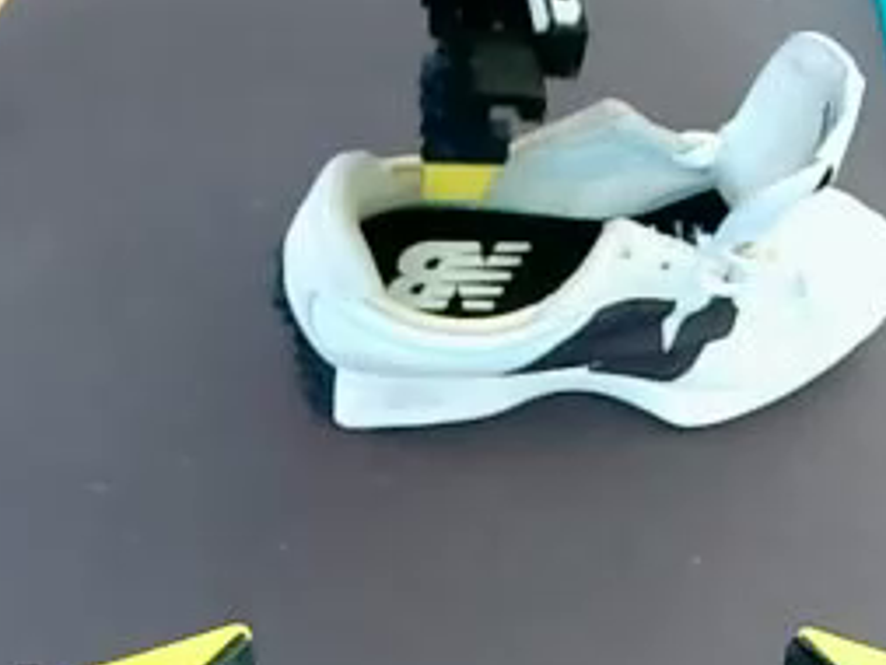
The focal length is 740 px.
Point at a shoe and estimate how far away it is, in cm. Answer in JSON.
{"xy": [674, 274], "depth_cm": 26.9}
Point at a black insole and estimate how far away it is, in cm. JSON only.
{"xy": [457, 264], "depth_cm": 30.5}
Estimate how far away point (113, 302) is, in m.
0.322
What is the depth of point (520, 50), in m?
0.156
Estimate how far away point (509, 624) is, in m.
0.300
